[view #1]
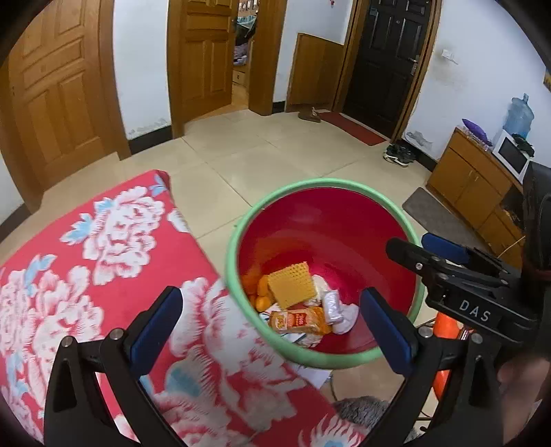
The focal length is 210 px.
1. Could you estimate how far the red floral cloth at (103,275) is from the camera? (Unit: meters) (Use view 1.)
Maybe 0.155 meters.
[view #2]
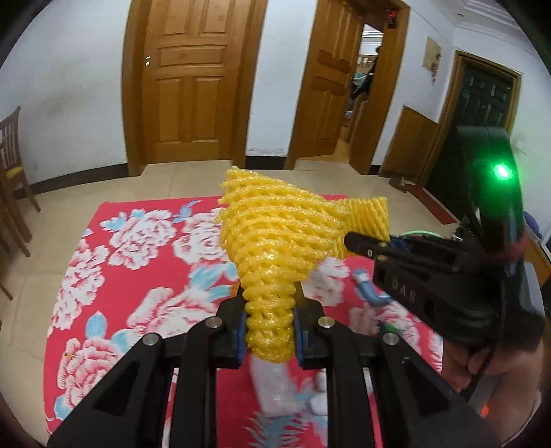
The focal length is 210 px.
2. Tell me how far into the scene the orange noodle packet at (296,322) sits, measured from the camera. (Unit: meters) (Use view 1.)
Close to 0.348 meters.
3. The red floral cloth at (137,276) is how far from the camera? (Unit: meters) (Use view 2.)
Somewhere near 0.232 meters.
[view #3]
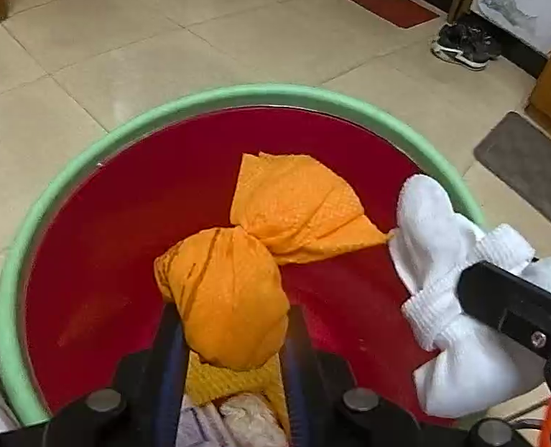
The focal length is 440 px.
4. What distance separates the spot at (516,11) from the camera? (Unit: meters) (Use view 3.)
I'd say 1.697 meters.
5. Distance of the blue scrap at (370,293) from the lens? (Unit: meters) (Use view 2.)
0.258 meters from the camera.
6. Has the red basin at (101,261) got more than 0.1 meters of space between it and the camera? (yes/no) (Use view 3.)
yes
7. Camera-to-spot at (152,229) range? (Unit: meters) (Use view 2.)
Maybe 0.302 meters.
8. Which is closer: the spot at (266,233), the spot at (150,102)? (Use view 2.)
The spot at (266,233) is closest.
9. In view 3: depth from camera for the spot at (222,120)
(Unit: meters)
The depth is 0.261 meters.
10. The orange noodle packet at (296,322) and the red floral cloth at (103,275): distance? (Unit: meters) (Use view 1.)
Roughly 0.308 meters.
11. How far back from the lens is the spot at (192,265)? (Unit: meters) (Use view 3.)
That's 0.112 meters.
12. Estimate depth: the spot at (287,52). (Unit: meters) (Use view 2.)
The depth is 1.130 meters.
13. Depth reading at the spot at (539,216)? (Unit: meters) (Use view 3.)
I'd say 1.114 meters.
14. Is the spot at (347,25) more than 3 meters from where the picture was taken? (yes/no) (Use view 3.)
no
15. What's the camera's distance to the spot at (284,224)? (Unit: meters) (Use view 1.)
0.326 meters or so.
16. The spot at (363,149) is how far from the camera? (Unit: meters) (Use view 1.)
That's 1.633 meters.
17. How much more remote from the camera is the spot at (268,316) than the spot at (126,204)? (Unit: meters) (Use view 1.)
Close to 0.162 meters.
